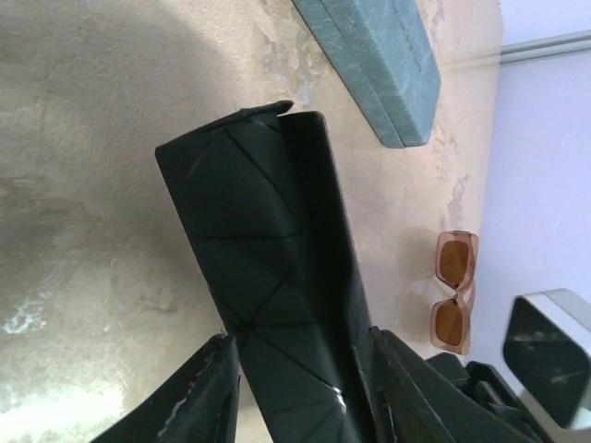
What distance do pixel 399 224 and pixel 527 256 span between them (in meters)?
0.482

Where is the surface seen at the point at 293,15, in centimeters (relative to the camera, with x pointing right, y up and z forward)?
(-0.2, 10.9, 18.7)

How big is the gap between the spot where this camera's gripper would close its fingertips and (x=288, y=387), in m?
0.021

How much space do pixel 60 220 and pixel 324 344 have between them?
8.7 centimetres

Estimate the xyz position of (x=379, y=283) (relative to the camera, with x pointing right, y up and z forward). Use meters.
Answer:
(0.071, -0.052, 0.307)

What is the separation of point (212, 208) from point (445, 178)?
1.342ft

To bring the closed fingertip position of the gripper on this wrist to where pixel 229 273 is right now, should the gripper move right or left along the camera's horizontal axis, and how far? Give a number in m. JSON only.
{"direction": "left", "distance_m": 0.020}

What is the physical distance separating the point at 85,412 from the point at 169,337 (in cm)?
3.6

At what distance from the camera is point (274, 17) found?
0.176 metres

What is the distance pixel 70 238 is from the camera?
11.1 centimetres

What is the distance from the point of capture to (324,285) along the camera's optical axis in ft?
0.345

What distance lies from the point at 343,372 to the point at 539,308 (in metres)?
0.098

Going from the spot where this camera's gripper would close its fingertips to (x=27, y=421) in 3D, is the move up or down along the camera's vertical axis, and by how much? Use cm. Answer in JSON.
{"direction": "down", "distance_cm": 2.5}

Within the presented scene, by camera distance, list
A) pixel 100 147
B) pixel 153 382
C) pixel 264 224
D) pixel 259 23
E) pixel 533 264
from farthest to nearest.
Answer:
pixel 533 264 → pixel 259 23 → pixel 153 382 → pixel 100 147 → pixel 264 224

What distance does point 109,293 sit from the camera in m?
0.122

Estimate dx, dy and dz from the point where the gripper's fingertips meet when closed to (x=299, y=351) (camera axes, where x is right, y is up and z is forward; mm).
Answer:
(0, -3, 9)

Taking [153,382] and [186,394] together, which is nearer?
[186,394]

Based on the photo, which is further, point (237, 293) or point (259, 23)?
point (259, 23)

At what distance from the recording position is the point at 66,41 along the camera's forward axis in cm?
10.5

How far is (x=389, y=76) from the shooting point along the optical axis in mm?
213

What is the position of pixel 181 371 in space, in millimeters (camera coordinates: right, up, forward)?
(-23, -29, 71)

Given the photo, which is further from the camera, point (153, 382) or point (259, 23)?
point (259, 23)

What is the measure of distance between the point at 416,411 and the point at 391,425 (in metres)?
0.025

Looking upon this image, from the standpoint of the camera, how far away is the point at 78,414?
0.383 feet

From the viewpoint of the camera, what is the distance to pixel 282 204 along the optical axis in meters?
0.095

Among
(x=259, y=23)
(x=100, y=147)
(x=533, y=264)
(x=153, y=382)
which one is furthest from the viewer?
(x=533, y=264)

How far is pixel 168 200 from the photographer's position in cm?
13.7
